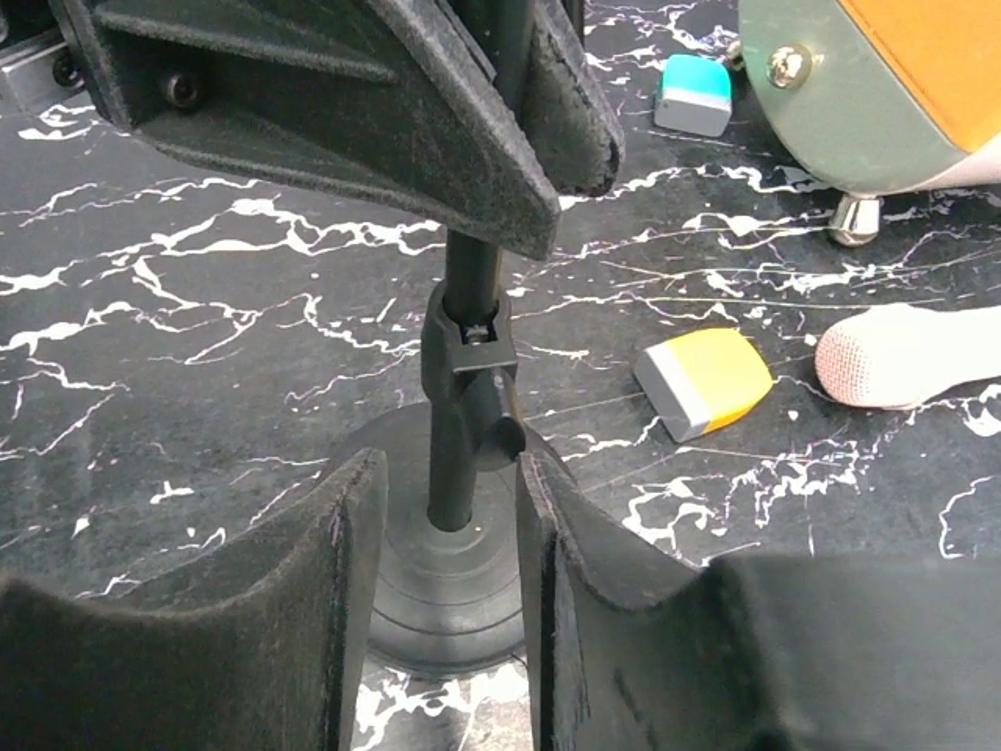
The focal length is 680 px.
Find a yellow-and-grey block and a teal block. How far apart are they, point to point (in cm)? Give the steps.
Yellow-and-grey block: at (704, 380), depth: about 30.2 cm
Teal block: at (692, 91), depth: about 40.7 cm
Difference across the image: about 17.7 cm
Depth difference = 40.7 - 30.2 = 10.5 cm
Total distance = sqrt(difference across the image^2 + depth difference^2) = sqrt(17.7^2 + 10.5^2) = 20.6 cm
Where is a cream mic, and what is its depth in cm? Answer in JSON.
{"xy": [976, 354], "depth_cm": 31.1}
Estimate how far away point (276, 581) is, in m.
0.075
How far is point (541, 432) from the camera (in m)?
0.307
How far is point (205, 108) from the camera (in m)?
0.123
